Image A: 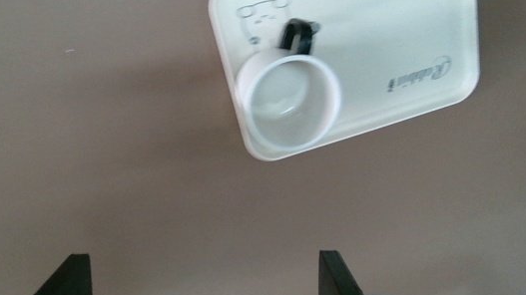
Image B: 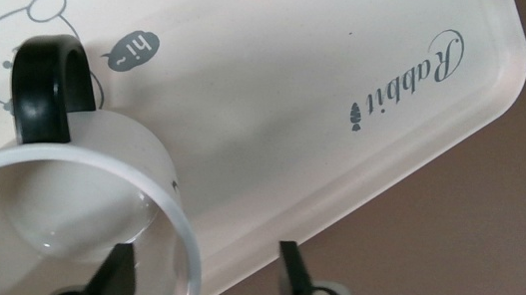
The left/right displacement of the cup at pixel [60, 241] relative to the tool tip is 8.0 cm left.
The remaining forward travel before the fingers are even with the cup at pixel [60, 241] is 3.8 cm.
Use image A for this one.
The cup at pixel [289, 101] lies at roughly 46.0 cm from the camera.
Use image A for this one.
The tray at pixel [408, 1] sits 40.7 cm from the gripper's fingertips.
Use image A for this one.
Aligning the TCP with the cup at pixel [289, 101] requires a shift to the right.
